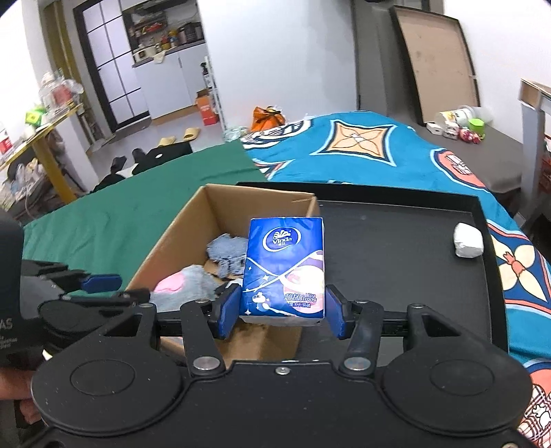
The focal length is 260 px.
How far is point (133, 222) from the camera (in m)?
0.446
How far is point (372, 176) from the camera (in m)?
0.424
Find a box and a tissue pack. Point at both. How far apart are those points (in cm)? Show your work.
Box: at (172, 241), depth ≈ 25.4 cm
Tissue pack: at (284, 268), depth ≈ 12.9 cm
Offset across the image ≈ 11.8 cm
Depth offset = 25.4 − 12.9 = 12.5 cm
Total distance = √(offset across the image² + depth offset²) = √(11.8² + 12.5²) = 17.2 cm
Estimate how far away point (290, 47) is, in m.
1.185
